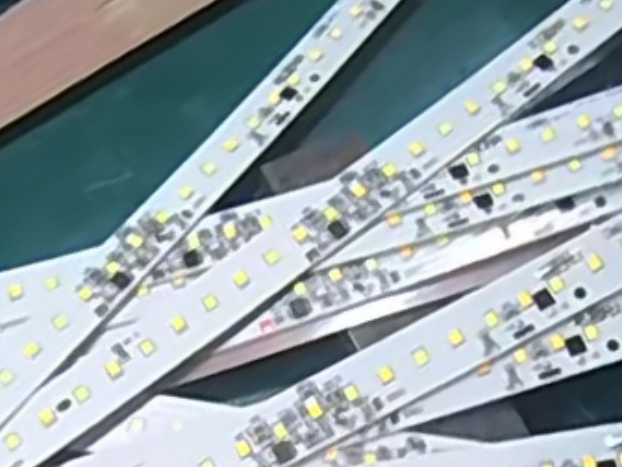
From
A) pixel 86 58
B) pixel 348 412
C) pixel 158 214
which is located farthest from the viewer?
pixel 86 58

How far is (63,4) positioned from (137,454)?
145mm

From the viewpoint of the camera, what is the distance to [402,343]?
0.880 ft

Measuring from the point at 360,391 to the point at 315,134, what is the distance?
8.2 cm

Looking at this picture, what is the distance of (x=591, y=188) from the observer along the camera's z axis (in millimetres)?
283

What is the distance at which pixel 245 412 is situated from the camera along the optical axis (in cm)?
26.5

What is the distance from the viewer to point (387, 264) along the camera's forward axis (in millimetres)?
281

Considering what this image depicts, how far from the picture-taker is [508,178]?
0.938ft

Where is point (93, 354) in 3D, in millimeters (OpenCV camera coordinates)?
(-56, 31, 272)

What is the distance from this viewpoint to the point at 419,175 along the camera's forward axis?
28.8cm

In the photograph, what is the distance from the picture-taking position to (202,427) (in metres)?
0.265

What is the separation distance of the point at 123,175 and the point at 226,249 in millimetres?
46

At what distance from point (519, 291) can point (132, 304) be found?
0.332 feet

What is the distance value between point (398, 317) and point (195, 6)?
121 millimetres

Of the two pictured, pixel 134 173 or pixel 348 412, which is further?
pixel 134 173

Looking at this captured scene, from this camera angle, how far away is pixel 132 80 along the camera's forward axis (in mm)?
332

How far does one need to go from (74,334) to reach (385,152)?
9.6 centimetres

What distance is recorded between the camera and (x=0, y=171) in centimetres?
31.5

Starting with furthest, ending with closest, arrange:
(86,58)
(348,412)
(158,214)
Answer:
(86,58), (158,214), (348,412)

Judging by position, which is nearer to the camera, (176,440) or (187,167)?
(176,440)

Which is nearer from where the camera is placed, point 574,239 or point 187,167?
point 574,239

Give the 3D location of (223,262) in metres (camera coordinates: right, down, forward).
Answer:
(-0.023, 0.008, 0.284)

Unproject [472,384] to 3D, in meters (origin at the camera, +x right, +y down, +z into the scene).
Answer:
(0.041, 0.038, 0.266)
